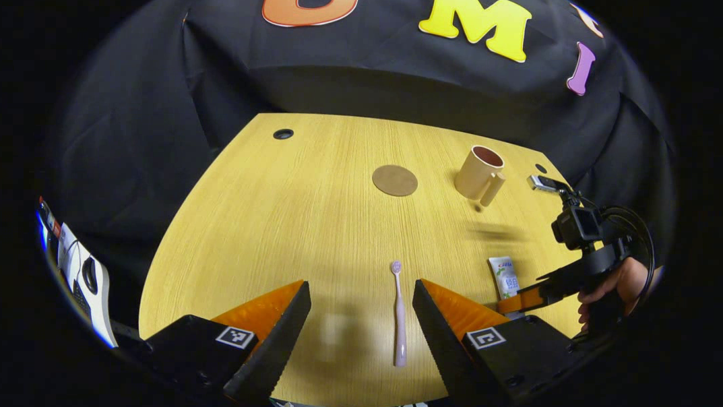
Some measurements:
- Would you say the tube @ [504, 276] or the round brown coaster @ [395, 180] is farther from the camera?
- the round brown coaster
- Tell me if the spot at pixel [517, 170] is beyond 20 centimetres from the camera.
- yes
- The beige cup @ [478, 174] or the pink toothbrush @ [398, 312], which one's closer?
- the pink toothbrush
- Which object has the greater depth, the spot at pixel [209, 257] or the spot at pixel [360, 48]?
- the spot at pixel [360, 48]
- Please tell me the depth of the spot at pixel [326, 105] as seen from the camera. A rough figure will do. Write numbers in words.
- forty-nine centimetres
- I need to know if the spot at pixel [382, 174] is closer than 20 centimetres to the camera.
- no
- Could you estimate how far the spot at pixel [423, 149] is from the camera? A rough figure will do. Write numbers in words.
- forty-one centimetres
